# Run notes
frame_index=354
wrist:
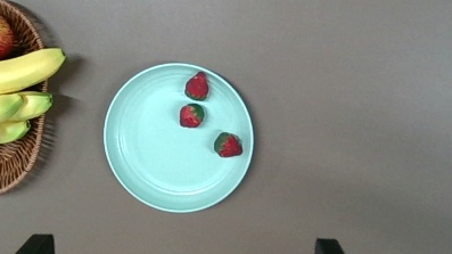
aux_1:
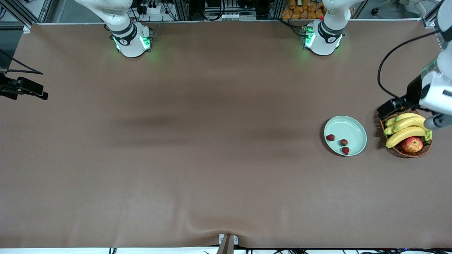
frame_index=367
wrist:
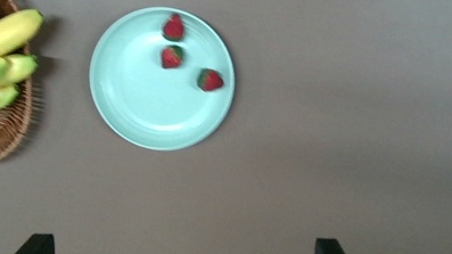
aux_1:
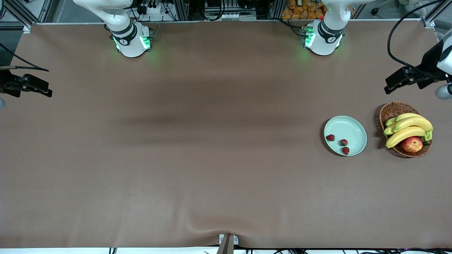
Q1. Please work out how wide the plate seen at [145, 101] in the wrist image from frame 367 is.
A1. 0.205 metres

